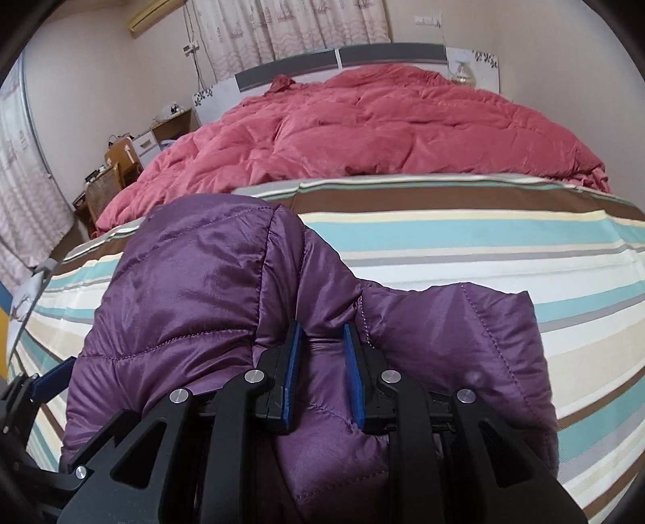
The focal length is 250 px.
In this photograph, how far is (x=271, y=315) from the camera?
0.365ft

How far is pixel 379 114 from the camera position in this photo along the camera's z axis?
543 mm

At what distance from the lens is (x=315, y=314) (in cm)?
11.7

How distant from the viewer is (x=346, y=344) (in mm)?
102

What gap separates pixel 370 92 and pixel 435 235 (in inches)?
32.33

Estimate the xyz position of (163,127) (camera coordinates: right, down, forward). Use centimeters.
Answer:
(-154.9, -137.7, 175.4)

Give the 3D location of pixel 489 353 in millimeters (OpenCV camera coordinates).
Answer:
(71, 36, 84)

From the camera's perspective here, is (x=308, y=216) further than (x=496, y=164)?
No

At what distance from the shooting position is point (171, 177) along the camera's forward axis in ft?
1.90

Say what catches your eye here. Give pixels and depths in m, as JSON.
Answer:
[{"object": "jacket", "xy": [193, 282], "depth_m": 0.107}]

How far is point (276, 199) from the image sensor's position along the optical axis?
0.30 metres

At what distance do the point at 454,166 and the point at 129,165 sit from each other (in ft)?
7.10

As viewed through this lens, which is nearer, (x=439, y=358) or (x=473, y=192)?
(x=439, y=358)

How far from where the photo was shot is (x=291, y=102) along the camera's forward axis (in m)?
1.03

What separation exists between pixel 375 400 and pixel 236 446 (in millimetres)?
43

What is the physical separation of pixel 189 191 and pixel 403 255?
0.49m

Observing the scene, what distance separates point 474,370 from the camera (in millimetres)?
85

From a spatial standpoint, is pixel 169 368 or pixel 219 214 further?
pixel 219 214
